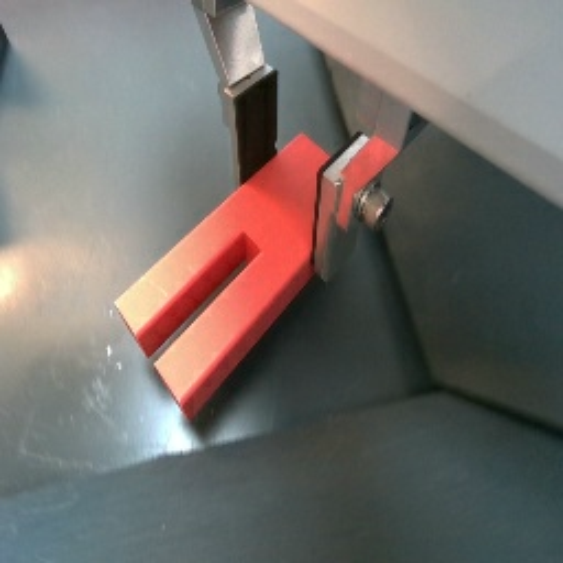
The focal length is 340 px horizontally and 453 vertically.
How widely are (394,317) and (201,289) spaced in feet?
0.292

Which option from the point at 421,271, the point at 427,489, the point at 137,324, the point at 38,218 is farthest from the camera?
the point at 38,218

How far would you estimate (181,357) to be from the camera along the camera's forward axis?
12.3 cm

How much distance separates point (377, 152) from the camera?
11.2 cm

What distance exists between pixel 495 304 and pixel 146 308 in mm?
132

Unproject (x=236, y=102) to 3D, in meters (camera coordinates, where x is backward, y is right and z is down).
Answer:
(-0.132, -0.015, -0.052)

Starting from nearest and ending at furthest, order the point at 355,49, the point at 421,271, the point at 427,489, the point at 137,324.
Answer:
the point at 355,49, the point at 427,489, the point at 137,324, the point at 421,271

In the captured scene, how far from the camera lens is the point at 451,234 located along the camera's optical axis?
0.471 feet

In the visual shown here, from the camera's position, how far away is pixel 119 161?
0.625 ft

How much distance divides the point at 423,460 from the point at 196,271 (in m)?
0.094

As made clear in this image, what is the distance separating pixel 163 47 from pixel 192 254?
15.2cm

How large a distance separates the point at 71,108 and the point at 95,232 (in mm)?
77

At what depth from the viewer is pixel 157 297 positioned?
13.3 cm

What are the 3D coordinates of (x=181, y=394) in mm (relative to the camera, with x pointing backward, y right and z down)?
(-118, -32, 29)

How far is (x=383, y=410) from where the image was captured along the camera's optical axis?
0.424ft

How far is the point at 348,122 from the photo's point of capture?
0.201 meters

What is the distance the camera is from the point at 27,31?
234mm

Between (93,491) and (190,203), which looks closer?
(93,491)

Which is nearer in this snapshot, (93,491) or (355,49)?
(355,49)

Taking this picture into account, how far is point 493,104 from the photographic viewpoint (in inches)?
2.38

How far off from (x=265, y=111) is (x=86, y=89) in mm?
138

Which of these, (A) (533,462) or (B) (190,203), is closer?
(A) (533,462)

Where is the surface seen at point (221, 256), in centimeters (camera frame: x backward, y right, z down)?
(-14.1, -2.2, -0.8)
